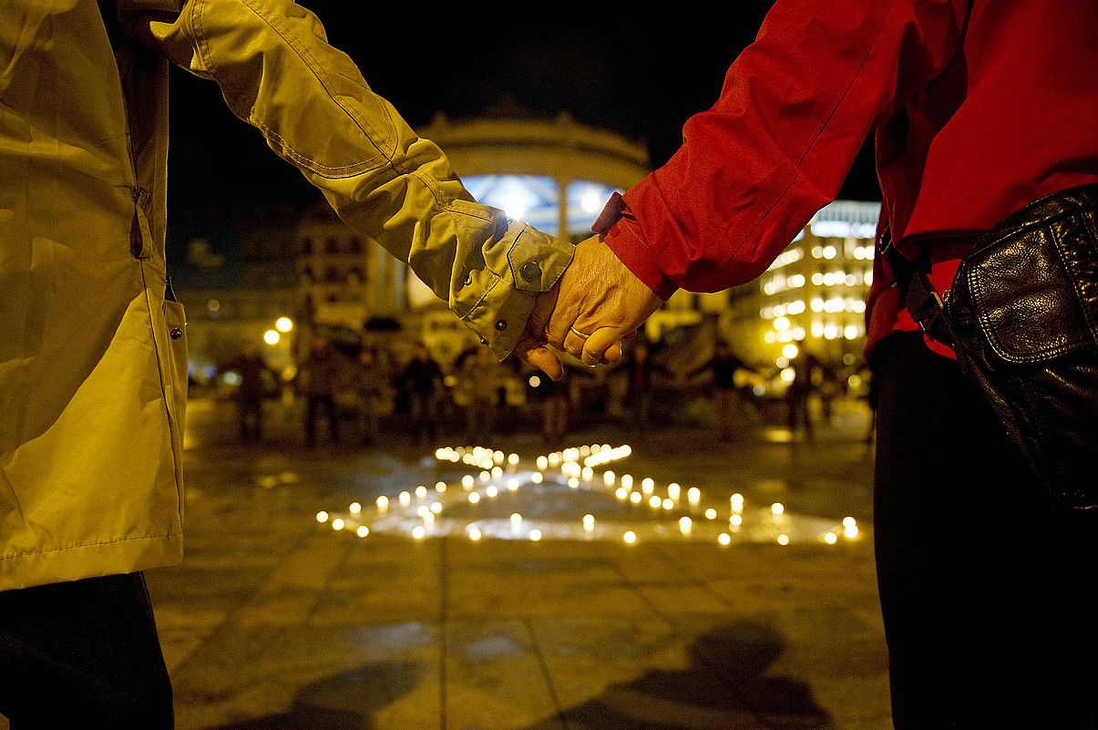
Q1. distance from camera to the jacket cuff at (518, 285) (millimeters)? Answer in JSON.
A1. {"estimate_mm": 1065}

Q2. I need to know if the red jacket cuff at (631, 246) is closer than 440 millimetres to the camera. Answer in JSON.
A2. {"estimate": false}

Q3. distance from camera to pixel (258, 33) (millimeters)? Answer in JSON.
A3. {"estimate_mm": 1043}

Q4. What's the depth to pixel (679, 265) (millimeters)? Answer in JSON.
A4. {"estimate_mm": 1012}

